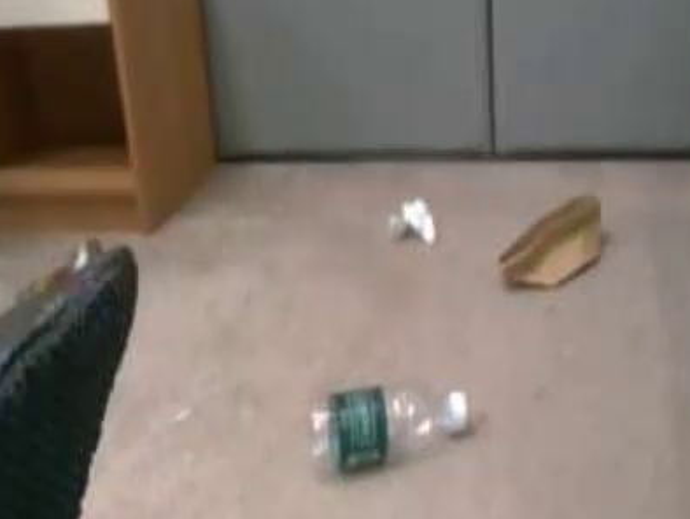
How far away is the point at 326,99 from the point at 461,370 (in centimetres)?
79.9

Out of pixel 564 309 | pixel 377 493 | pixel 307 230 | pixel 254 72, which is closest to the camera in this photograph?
pixel 377 493

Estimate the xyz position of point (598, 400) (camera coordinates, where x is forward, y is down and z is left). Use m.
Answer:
(0.997, 0.126, -0.300)

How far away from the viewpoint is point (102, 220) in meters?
1.596

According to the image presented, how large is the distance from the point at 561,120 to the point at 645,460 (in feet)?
2.825

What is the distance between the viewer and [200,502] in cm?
92.7

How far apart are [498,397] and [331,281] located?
37.7 centimetres

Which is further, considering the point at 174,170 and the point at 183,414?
the point at 174,170

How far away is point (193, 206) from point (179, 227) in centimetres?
8.1

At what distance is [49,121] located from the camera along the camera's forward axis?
6.195ft

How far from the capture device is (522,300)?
121.4cm

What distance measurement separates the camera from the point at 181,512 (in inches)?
35.98

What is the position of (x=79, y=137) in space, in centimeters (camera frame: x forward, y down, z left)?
(184.9, -18.9, 54.7)

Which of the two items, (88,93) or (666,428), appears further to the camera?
(88,93)

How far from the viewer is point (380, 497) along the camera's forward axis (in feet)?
2.943

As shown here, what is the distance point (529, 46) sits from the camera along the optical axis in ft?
5.360

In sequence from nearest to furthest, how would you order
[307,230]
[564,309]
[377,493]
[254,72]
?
1. [377,493]
2. [564,309]
3. [307,230]
4. [254,72]

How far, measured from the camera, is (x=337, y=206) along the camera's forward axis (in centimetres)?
157.1

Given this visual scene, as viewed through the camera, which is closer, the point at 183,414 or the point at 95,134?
the point at 183,414

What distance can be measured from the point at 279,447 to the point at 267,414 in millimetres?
69

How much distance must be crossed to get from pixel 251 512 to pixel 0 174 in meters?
0.974

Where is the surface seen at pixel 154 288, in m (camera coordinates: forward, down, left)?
(1.358, 0.034, 0.289)

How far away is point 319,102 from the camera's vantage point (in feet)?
5.834
